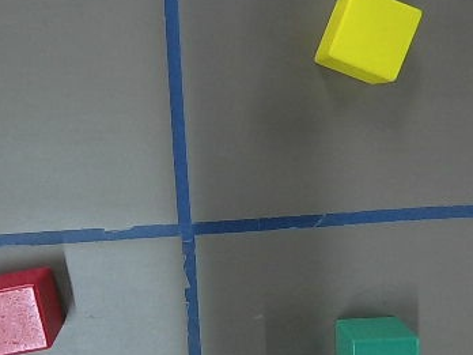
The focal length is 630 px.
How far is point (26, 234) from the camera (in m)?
0.483
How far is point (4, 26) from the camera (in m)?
0.459
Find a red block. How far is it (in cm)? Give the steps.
Location: (18, 313)
Edge pixels: (9, 274), (25, 351)
Span in the image = √((25 − 9)² + (351 − 274)²) = 79 px
True span ≈ 5.7 cm
Distance = focal length × true span ÷ span in the image = 630 × 5.7 ÷ 79 = 45.5 cm
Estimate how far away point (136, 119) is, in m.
0.472
